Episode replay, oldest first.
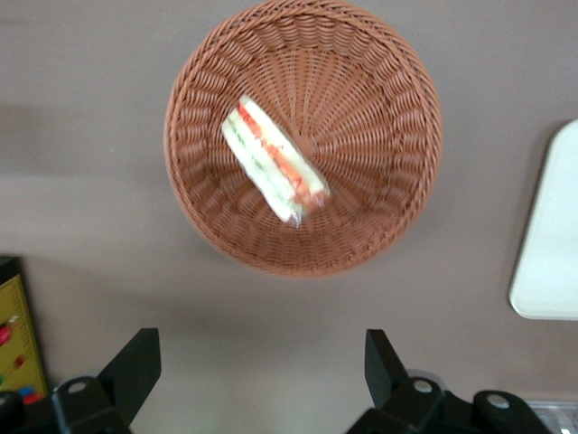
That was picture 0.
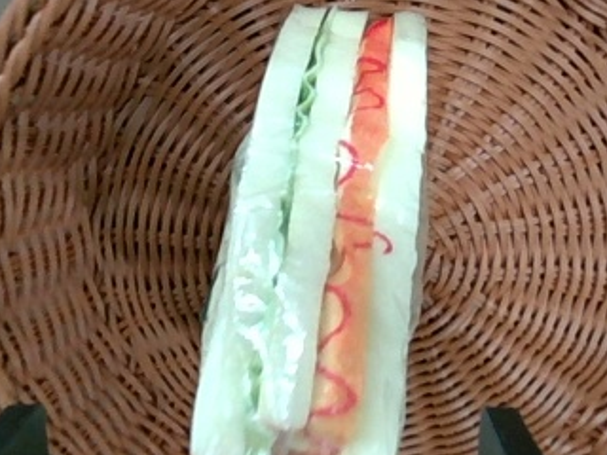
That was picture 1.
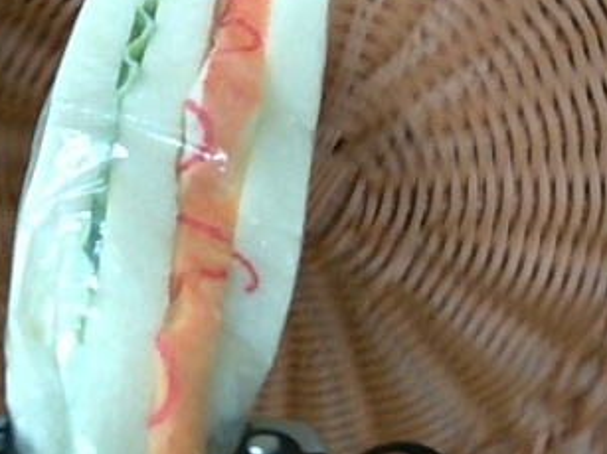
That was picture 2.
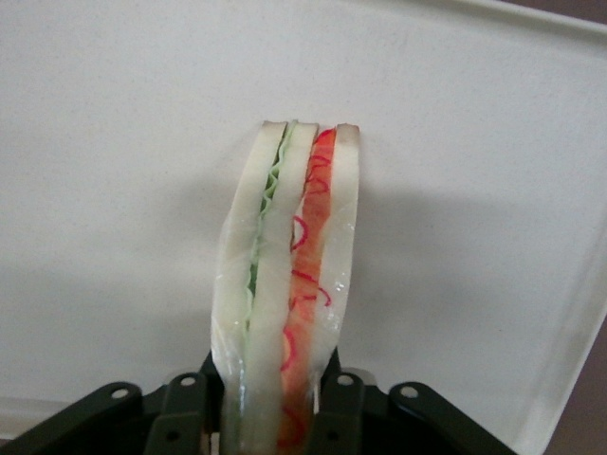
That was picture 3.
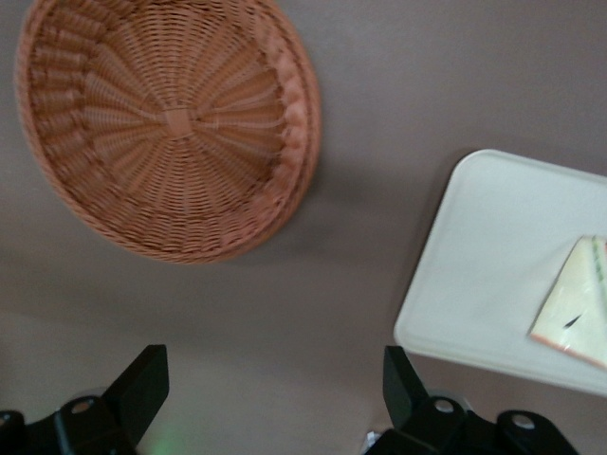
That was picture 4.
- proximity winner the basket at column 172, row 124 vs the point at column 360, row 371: The basket at column 172, row 124
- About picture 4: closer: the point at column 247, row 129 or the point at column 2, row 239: The point at column 247, row 129
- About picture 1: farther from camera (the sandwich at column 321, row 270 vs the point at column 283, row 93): The point at column 283, row 93
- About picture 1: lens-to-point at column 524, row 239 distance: 272 mm
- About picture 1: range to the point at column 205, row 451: 170 mm
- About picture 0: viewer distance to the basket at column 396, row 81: 363 mm
